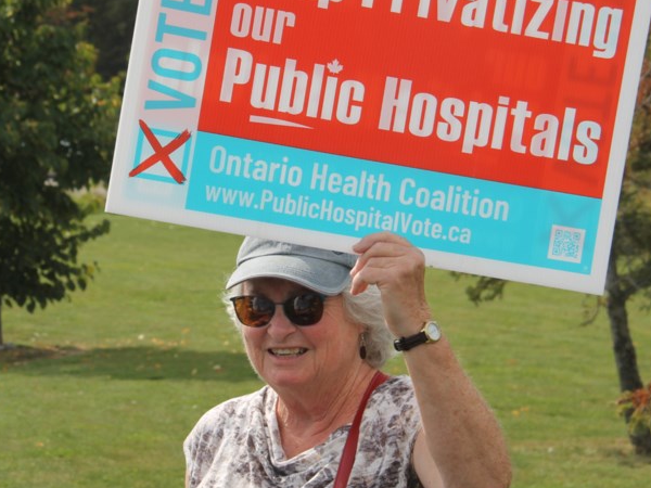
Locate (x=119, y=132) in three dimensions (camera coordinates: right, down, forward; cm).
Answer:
(-50, -27, 322)

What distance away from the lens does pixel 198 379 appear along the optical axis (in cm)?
1688

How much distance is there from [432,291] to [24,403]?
53.3ft

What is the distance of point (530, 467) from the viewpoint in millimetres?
12104

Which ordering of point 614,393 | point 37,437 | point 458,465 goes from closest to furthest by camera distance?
point 458,465 → point 37,437 → point 614,393

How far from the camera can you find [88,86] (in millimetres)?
19529

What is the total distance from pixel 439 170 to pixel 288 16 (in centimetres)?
54

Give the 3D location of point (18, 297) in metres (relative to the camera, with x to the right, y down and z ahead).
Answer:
(-4.53, 0.80, 19.70)

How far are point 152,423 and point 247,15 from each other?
10640 mm

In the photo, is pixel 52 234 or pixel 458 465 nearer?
pixel 458 465

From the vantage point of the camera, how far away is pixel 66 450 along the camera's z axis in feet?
38.7

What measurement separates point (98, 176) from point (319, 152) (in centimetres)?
1649

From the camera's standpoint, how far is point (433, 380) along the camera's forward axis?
3035 mm

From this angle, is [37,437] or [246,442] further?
[37,437]

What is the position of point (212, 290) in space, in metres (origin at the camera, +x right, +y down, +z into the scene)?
(-2.37, 0.96, 27.89)

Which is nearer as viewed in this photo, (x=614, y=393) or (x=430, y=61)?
(x=430, y=61)

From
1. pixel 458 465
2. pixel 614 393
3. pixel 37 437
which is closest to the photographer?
pixel 458 465

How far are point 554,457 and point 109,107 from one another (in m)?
9.55

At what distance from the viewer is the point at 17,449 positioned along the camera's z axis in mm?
11813

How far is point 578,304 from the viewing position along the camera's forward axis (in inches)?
1135

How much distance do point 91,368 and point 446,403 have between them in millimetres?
15212

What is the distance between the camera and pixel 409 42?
3365mm

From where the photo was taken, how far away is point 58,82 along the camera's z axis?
62.4ft
